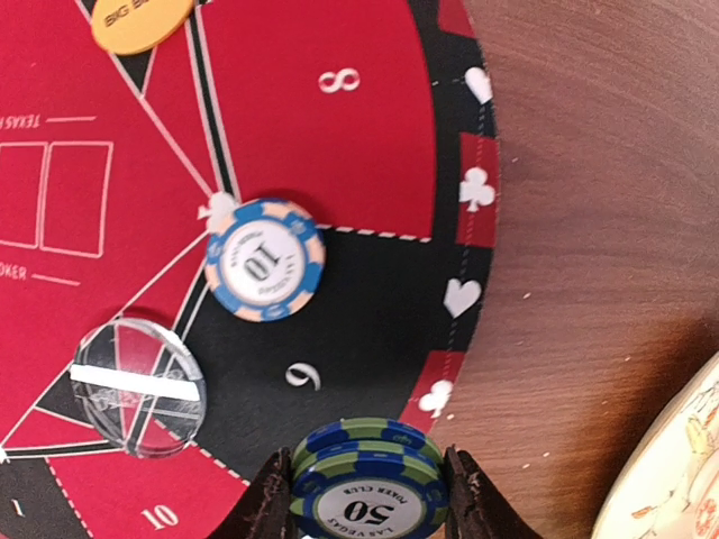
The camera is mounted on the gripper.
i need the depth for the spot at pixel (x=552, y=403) I'd estimate 15.5 cm.
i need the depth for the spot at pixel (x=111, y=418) I'd estimate 12.8 cm.
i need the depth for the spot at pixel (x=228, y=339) I'd estimate 13.5 cm.
